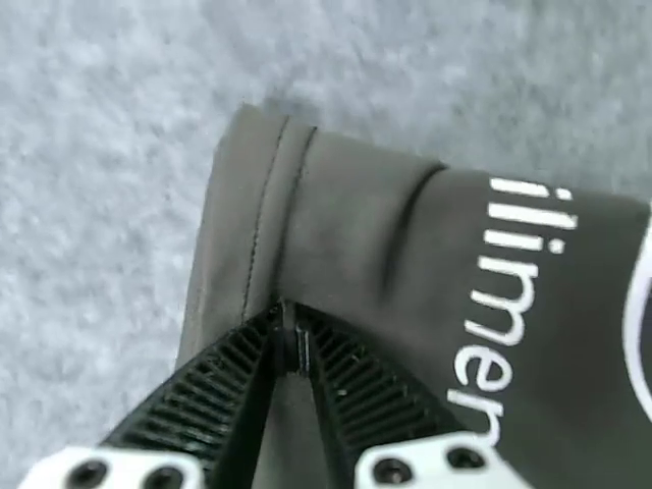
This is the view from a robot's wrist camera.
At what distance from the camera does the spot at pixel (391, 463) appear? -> Depth: 7.3 centimeters.
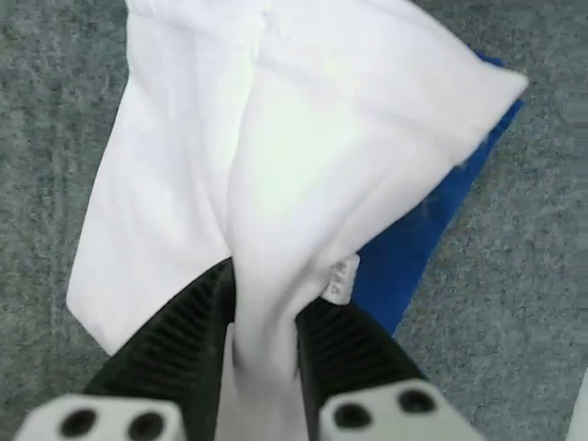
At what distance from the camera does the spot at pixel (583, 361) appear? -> Depth: 36.5 centimeters.
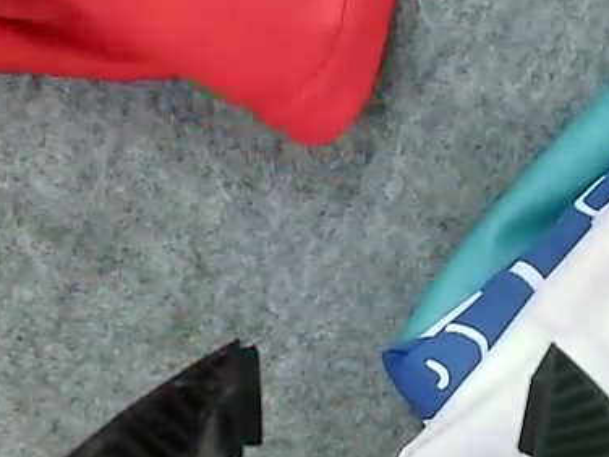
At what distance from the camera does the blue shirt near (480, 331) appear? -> Depth: 20.8 centimeters.
